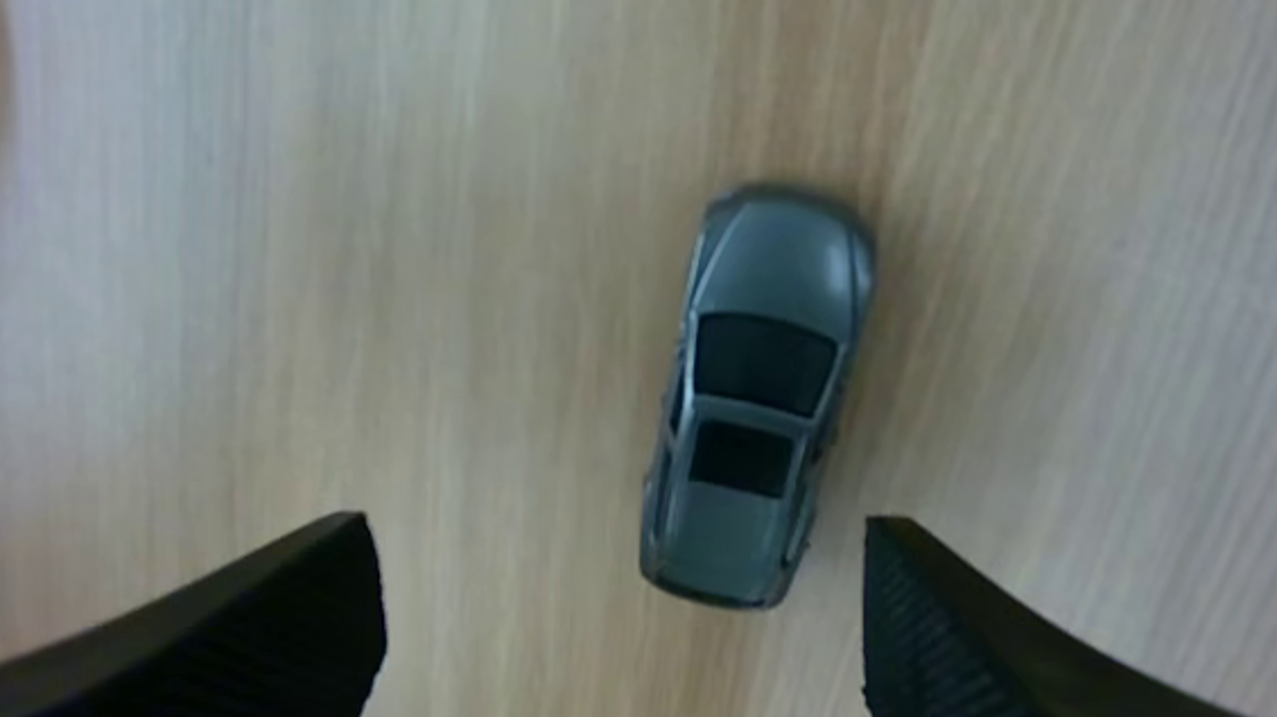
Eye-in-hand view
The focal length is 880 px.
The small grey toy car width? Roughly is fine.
24 mm.

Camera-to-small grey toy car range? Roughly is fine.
124 mm.

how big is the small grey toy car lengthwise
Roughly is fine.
64 mm.

